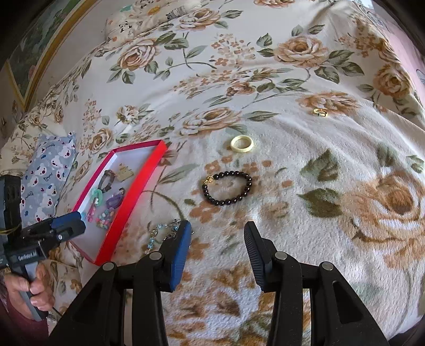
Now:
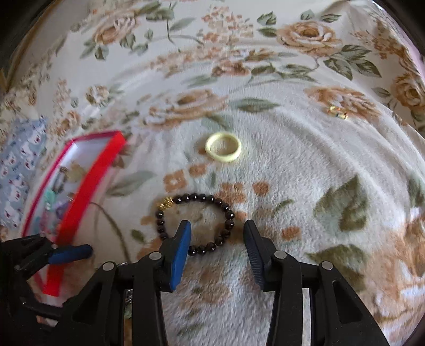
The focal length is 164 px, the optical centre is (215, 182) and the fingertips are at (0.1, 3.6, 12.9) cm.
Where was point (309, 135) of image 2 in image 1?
[296, 130]
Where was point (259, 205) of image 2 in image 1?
[266, 171]
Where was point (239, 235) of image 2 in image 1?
[256, 189]
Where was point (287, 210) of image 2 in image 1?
[283, 172]
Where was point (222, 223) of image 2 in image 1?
[245, 184]
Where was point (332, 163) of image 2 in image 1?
[311, 145]
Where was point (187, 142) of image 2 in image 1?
[218, 144]
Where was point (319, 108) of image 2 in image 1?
[306, 111]
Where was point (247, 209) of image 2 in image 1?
[259, 174]
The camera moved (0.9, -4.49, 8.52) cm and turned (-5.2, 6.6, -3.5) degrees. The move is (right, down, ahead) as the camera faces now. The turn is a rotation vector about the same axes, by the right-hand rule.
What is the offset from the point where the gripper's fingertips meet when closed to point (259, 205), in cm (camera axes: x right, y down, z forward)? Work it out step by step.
Match in image 1: (266, 171)
Lens distortion: small
Without the rotation = (266, 171) rotated by (5.2, -6.6, 3.5) degrees = (247, 159)
Shift in y = 159 - 205 = -46 px
Pixels from centre = 159 - 182 = -23 px
Depth = (focal length × move down - pixels from centre × move ahead) / shift = (164 × (-4.49) - (-23) × 8.52) / (-46) = (-736.36 - (-195.96)) / (-46) = -540.4 / (-46) = 11.7 cm
Right of the camera = (x - centre x) × depth / focal length = (259 - 215) × 11.7 / 164 = 3.1 cm
Down from the camera = (y - centre y) × depth / focal length = (205 - 182) × 11.7 / 164 = 1.6 cm
Offset = (right, down, depth) - fingertips = (3.1, 1.6, 11.7) - (0.1, 3.6, 12.9) = (3.0, -2.0, -1.2) cm
Between the fingers? no
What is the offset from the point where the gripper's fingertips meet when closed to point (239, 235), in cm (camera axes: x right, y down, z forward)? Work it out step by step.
Match in image 1: (256, 189)
Lens distortion: small
Without the rotation = (256, 189) rotated by (5.2, -6.6, 3.5) degrees = (236, 176)
Shift in y = 176 - 235 = -59 px
Pixels from centre = 176 - 182 = -6 px
Depth = (focal length × move down - pixels from centre × move ahead) / shift = (164 × (-4.49) - (-6) × 8.52) / (-59) = (-736.36 - (-51.12)) / (-59) = -685.24 / (-59) = 11.6 cm
Right of the camera ≈ 1.8 cm
Down from the camera ≈ 4.0 cm
Offset = (right, down, depth) - fingertips = (1.8, 4.0, 11.6) - (0.1, 3.6, 12.9) = (1.7, 0.4, -1.3) cm
Between the fingers? yes
